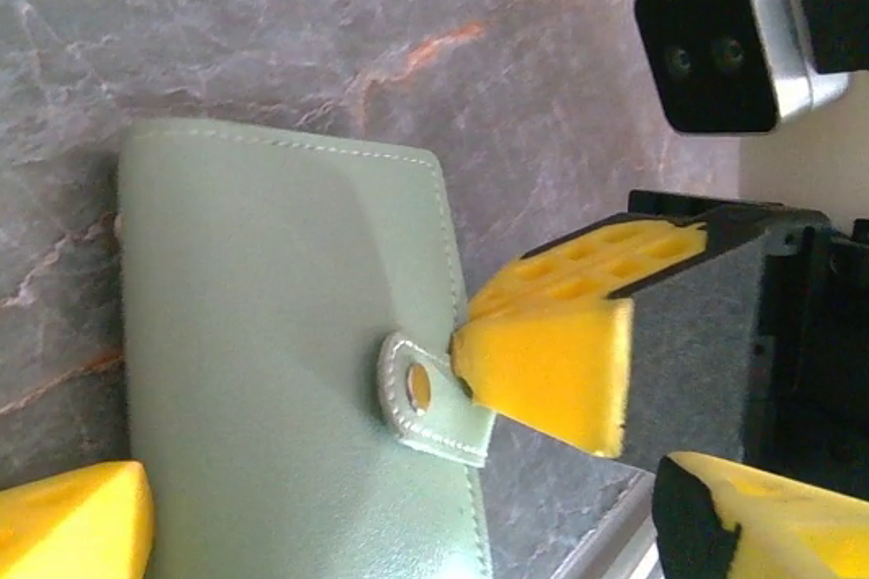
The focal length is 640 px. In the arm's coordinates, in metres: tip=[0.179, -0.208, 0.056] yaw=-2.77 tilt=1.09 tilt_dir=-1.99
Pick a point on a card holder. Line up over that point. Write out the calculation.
Card holder: pixel (276, 380)
Where the gripper would land: (299, 477)
Gap right in the image ≈ -0.005 m
Gap up in the image ≈ 0.016 m
Image right, in the arm's axes = (cos(yaw), sin(yaw)) = (cos(-2.77), sin(-2.77)) = (-0.932, -0.363)
Image up, in the arm's axes = (-sin(yaw), cos(yaw)) = (0.363, -0.932)
Move = gap right · image right + gap up · image up = -0.005 · (-0.932, -0.363) + 0.016 · (0.363, -0.932) = (0.010, -0.013) m
New position = tip + move = (0.179, -0.208) + (0.010, -0.013) = (0.189, -0.221) m
Length of the move = √(0.010² + (-0.013)²) = 0.016 m
Already lined up (within 0.02 m)? 0.016 < 0.02, so yes
